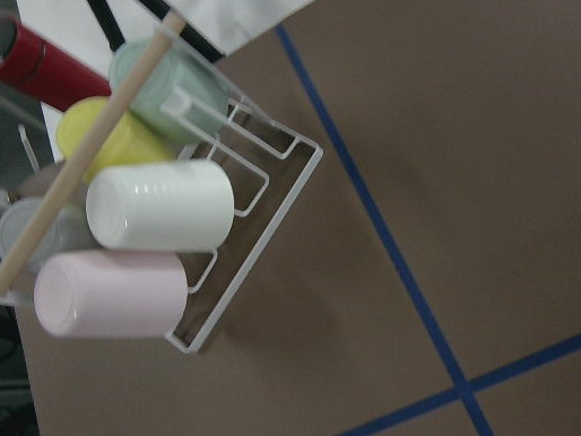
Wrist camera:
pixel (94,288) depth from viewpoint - 354mm.
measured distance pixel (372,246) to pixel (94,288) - 219mm.
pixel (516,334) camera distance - 382mm.
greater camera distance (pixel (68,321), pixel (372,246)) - Pixel (372,246).
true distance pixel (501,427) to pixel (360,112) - 284mm.
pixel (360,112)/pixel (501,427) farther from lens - Pixel (360,112).
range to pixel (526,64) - 427mm.
